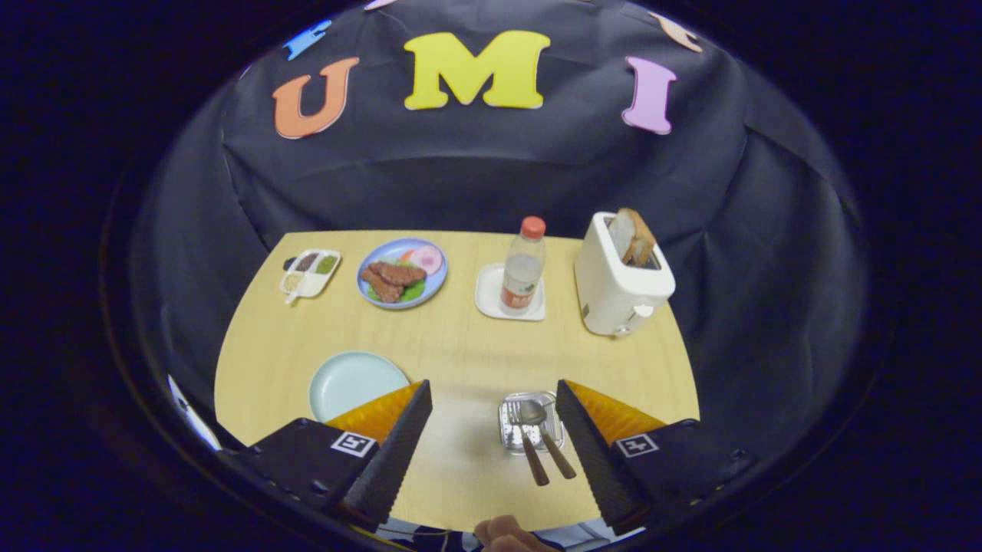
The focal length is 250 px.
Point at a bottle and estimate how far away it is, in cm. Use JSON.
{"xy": [526, 251], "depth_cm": 33.4}
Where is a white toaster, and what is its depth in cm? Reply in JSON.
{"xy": [622, 290], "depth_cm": 32.8}
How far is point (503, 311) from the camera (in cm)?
47.1
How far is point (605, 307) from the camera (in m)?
0.377
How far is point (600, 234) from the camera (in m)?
0.394
